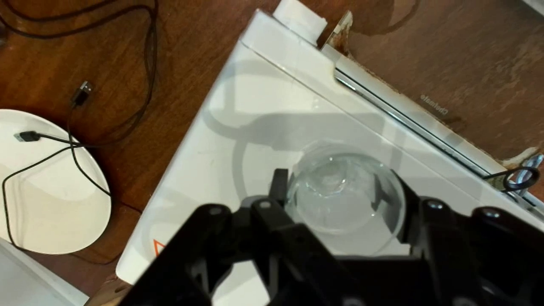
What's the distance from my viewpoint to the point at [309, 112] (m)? 0.185 m.
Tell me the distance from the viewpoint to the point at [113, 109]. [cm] 40.9 cm.
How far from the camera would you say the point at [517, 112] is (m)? 0.364 m.
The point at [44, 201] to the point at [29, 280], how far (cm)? 131.1 cm.
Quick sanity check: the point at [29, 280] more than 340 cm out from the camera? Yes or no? No.
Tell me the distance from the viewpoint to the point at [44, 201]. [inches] 18.1 in.
